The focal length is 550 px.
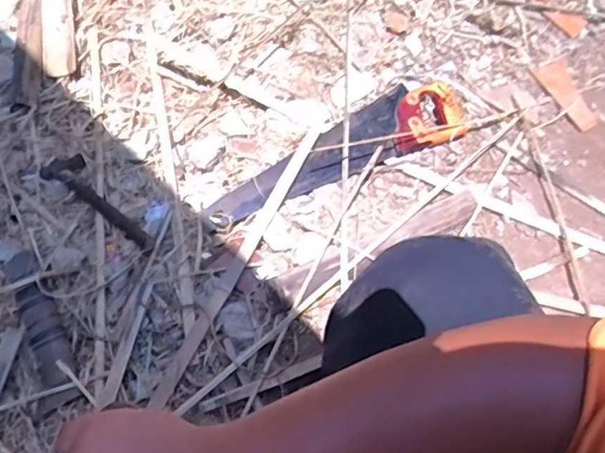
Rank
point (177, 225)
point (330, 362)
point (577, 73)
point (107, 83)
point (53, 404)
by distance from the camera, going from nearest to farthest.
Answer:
point (330, 362) → point (53, 404) → point (177, 225) → point (107, 83) → point (577, 73)

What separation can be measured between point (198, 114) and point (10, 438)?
0.558m

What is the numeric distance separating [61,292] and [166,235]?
0.571 feet

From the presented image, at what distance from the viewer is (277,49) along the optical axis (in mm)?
1023

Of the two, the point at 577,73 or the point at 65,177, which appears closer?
the point at 65,177

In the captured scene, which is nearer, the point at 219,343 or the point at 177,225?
the point at 219,343

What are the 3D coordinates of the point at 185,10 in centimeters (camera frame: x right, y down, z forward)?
(-22.9, -42.4, 105.6)

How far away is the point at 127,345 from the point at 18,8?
27.61 inches

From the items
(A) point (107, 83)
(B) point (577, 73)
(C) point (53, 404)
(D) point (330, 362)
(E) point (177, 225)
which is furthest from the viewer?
(B) point (577, 73)

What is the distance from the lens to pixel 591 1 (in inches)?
48.24

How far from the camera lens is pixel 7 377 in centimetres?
74.9

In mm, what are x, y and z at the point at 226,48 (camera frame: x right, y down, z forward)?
(-143, -335, 1015)

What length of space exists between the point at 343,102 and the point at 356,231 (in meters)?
0.262

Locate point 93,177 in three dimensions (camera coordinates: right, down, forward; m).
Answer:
(-0.341, -0.080, 0.889)

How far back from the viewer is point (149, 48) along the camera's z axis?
100.9cm

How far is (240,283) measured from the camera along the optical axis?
82.3 cm

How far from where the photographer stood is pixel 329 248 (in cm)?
84.1

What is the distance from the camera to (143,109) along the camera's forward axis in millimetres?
954

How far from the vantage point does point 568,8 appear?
1.174 m

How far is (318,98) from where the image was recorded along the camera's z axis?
989 mm

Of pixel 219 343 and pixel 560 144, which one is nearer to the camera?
pixel 219 343

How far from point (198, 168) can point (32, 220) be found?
0.881ft

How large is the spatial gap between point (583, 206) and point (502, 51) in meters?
0.348
